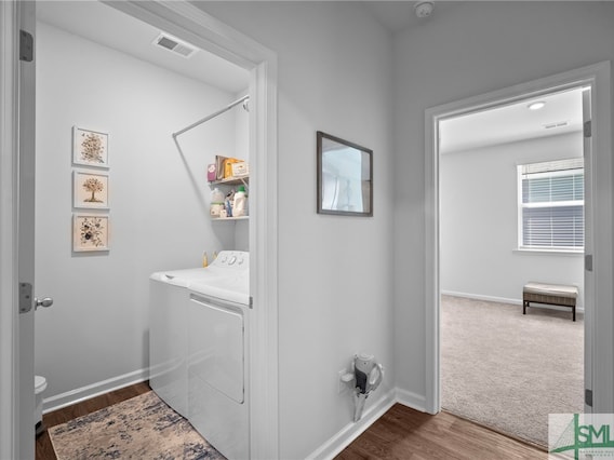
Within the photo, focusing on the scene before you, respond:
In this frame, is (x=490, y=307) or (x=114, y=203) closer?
(x=114, y=203)

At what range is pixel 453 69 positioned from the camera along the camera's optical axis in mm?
2128

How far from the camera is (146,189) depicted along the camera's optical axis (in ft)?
8.98

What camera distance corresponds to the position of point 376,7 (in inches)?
83.1

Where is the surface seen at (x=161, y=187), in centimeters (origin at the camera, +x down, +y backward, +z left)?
(-38, -282, 129)

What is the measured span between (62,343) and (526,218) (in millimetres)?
6267

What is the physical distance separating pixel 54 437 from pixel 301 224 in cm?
203

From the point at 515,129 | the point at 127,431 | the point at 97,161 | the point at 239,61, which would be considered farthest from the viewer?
the point at 515,129

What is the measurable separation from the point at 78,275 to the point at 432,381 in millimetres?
2698

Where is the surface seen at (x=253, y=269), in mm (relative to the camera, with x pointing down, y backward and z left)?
(185, -1472, 249)

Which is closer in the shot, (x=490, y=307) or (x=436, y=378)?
(x=436, y=378)

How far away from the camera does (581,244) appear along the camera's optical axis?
4681 millimetres

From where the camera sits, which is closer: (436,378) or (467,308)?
(436,378)

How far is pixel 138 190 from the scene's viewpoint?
8.85ft

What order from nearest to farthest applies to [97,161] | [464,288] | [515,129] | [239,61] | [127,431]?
[239,61]
[127,431]
[97,161]
[515,129]
[464,288]

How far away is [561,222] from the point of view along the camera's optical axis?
4875 millimetres

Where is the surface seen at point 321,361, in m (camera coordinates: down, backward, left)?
(0.74, -1.76, -0.08)

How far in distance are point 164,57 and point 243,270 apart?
1.92 meters

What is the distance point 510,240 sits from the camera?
5270 millimetres

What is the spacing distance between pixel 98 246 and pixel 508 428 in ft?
10.4

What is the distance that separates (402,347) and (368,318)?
1.58 ft

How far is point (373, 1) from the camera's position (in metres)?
2.06

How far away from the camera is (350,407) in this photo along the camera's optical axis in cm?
195
